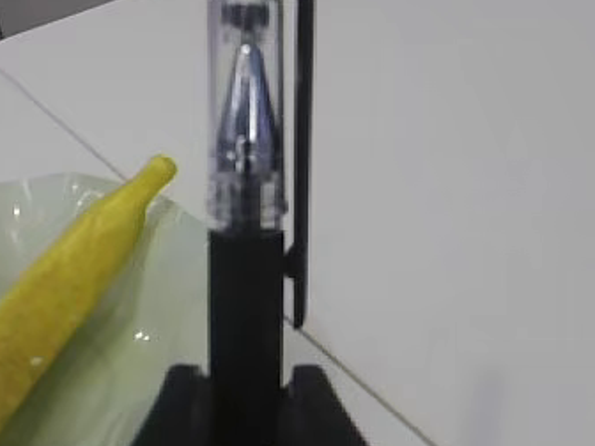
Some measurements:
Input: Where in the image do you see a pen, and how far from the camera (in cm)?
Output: (x=250, y=172), 11.2 cm
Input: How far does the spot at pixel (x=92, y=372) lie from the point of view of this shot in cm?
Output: About 42.5 cm from the camera.
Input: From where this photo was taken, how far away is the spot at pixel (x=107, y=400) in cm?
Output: About 40.8 cm.
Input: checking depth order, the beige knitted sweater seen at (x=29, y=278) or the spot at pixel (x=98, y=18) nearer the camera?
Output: This photo doesn't show any beige knitted sweater.
